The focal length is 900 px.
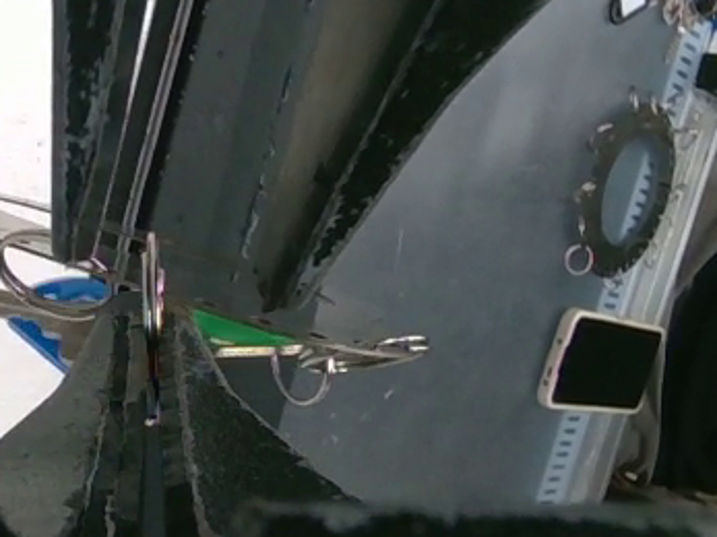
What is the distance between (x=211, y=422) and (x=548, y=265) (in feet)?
2.056

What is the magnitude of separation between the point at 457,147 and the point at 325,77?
49.1cm

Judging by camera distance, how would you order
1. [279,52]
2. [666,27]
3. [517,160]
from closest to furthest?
[279,52] → [517,160] → [666,27]

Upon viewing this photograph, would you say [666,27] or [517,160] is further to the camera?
[666,27]

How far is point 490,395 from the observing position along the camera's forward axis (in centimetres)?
69.2

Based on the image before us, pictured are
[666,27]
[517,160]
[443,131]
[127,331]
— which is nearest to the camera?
[127,331]

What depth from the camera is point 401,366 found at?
604mm

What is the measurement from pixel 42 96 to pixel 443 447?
411 mm

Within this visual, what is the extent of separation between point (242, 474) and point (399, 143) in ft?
0.125

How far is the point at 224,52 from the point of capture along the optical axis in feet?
1.407

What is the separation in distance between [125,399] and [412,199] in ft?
1.548

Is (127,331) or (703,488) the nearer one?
(127,331)

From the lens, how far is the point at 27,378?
39.4 cm

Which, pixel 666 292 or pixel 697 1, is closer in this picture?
pixel 697 1

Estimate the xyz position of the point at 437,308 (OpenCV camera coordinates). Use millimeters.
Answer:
(48, 26, 614)

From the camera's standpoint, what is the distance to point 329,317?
53.9cm

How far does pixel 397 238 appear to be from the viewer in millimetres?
565

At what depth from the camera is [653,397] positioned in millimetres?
1044

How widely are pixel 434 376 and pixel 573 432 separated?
21.6 cm

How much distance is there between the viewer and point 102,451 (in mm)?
85

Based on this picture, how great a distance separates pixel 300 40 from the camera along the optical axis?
0.465m

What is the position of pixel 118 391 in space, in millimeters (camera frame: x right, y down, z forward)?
(-28, 14, 103)

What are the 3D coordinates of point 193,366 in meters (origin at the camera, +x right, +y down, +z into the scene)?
(-0.021, 0.013, 0.114)
